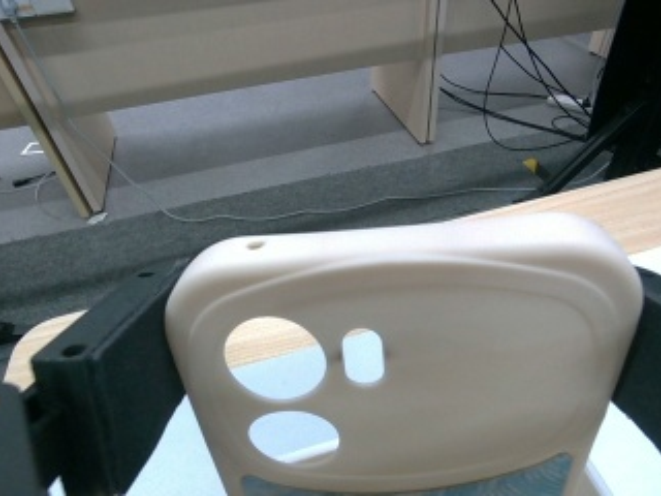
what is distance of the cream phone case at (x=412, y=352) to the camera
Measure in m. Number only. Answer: 0.078
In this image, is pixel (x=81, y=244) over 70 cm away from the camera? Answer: Yes.
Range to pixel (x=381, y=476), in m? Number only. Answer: 0.090
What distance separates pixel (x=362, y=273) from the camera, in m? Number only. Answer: 0.072
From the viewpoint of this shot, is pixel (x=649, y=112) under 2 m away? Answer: Yes.
